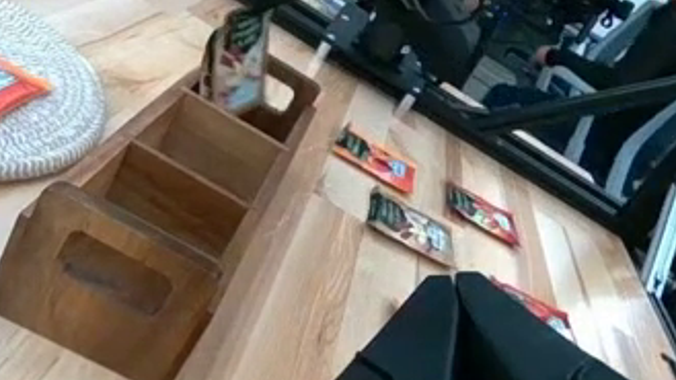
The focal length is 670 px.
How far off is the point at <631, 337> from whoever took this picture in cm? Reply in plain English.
The camera is separated from the point at <631, 337> by 56 cm.
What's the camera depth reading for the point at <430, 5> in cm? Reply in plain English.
Relative to the camera, the point at <430, 5> sits at a depth of 35 cm.
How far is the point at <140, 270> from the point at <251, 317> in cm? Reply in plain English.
The straight-line distance between the point at <140, 270> and the point at <251, 317> is 10 cm.
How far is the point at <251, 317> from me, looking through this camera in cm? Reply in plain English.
The z-distance from the camera to the point at <251, 317> is 34 cm.
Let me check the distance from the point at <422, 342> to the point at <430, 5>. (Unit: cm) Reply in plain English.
Measured in 3D, the distance from the point at <422, 342> to the point at <430, 5> is 30 cm.
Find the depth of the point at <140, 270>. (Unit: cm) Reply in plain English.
In camera coordinates, the point at <140, 270> has a depth of 25 cm.
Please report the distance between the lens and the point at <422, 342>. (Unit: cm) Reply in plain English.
Along the camera's viewing axis, the point at <422, 342> is 8 cm out.
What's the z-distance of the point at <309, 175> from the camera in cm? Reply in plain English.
Judging by eye, the point at <309, 175> is 49 cm from the camera.
